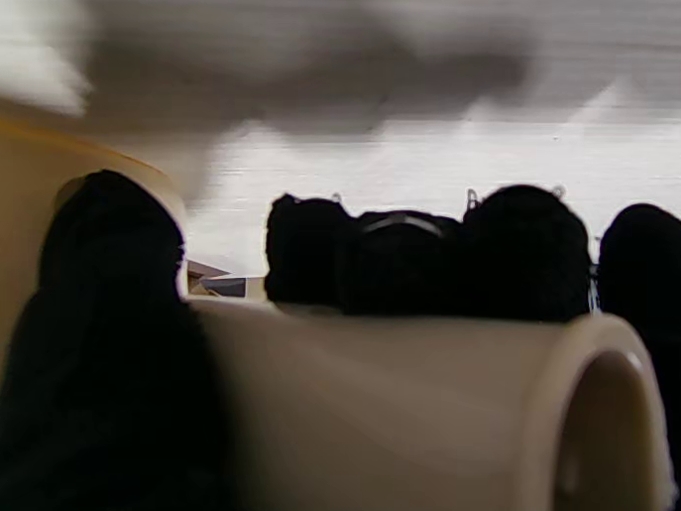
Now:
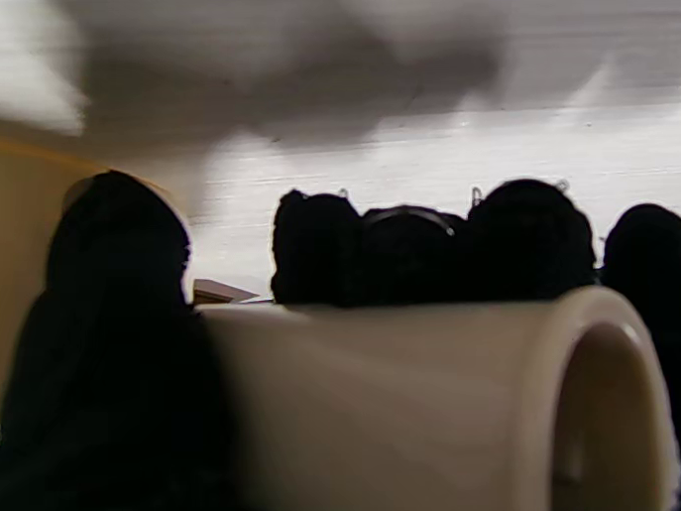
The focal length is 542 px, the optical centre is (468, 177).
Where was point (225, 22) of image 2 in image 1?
[245, 20]
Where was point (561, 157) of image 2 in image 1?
[560, 163]
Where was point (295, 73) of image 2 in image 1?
[308, 72]
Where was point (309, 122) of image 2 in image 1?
[314, 118]
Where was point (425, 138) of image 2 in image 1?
[428, 139]
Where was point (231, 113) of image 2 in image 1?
[237, 105]
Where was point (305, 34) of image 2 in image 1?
[324, 35]
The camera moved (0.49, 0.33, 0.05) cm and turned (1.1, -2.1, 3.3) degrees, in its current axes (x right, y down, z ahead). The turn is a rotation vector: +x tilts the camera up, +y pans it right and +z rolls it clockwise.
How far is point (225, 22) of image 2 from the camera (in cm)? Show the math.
In image 1: (245, 20)
Lens distortion: small
Without the rotation = (245, 20) rotated by (-1.1, 2.1, -3.3) degrees = (261, 46)
Shift in x = 261 - 225 = 36 px
Pixels from centre = 261 - 468 = -207 px
Depth = (focal length × move right - pixels from centre × move ahead) / shift = (542 × 0.49 - (-207) × 0.05) / 36 = (265.58 - (-10.35)) / 36 = 275.93 / 36 = 7.7 cm
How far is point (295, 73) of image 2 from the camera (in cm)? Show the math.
In image 1: (308, 72)
Lens distortion: small
Without the rotation = (308, 72) rotated by (-1.1, 2.1, -3.3) degrees = (324, 92)
Shift in x = 324 - 295 = 29 px
Pixels from centre = 324 - 468 = -144 px
Depth = (focal length × move right - pixels from centre × move ahead) / shift = (542 × 0.49 - (-144) × 0.05) / 29 = (265.58 - (-7.2)) / 29 = 272.78 / 29 = 9.4 cm
